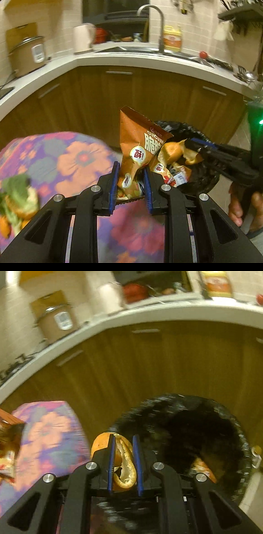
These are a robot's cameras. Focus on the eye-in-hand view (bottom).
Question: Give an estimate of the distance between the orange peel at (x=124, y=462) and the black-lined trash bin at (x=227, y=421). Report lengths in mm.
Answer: about 206 millimetres

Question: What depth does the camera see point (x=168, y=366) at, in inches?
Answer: about 23.0 inches

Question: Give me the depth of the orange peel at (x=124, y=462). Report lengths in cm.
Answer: about 9.9 centimetres

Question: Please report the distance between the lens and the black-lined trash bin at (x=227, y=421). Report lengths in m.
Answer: about 0.203 metres

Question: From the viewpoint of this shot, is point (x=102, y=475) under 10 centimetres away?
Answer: yes

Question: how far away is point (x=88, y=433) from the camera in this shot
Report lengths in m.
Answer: about 0.810 metres

